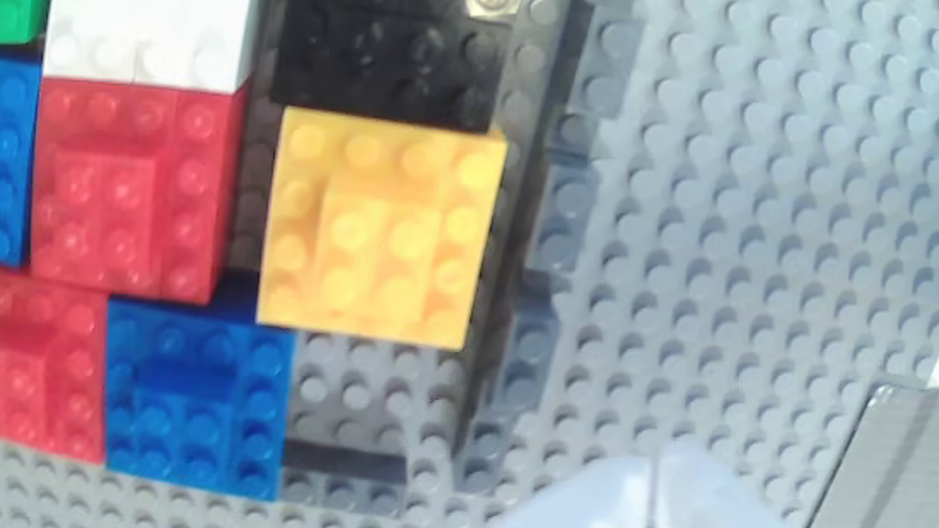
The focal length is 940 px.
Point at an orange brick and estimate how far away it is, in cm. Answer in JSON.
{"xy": [381, 205], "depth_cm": 11.9}
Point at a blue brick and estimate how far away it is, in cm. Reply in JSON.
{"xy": [197, 376], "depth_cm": 13.0}
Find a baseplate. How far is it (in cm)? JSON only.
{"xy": [803, 154], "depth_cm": 16.2}
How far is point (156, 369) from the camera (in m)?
0.128
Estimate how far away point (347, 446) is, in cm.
16.9
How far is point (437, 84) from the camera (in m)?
0.124
